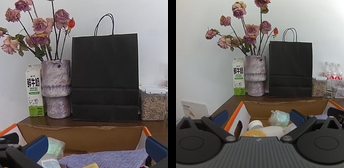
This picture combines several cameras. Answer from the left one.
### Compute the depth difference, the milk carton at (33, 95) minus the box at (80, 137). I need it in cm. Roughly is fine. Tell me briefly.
32 cm.

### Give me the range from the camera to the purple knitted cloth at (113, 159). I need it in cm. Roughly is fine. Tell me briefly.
It's roughly 21 cm from the lens.

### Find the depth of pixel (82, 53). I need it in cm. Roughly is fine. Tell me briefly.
Close to 58 cm.

